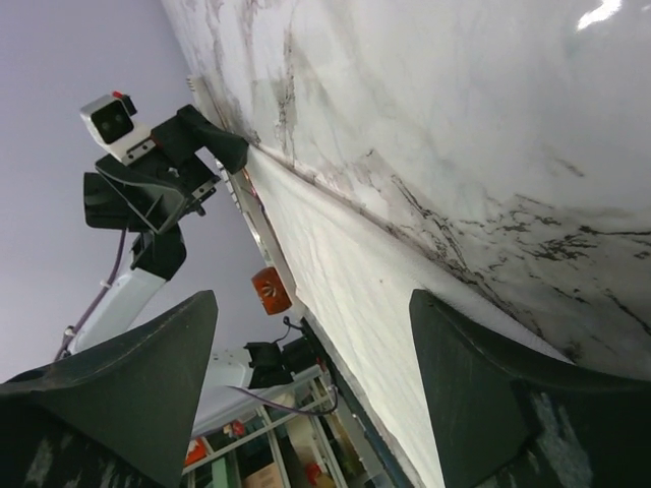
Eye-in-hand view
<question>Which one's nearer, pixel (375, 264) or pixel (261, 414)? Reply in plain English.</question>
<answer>Out of pixel (375, 264) and pixel (261, 414), closest to the camera is pixel (375, 264).</answer>
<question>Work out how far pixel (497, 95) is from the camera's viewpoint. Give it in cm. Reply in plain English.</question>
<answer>The estimated depth of pixel (497, 95) from the camera is 7.8 cm.</answer>
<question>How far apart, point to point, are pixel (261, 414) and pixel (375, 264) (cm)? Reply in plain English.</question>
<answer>The distance of pixel (261, 414) from pixel (375, 264) is about 295.0 cm.</answer>
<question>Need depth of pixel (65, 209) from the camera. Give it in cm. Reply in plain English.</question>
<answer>From the lens, pixel (65, 209) is about 85.0 cm away.</answer>
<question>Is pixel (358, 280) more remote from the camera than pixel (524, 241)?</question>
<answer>Yes</answer>
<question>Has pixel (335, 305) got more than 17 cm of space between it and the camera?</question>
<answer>Yes</answer>
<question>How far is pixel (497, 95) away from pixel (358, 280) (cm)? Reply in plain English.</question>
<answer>Straight-line distance, pixel (497, 95) to pixel (358, 280): 17.3 cm.</answer>
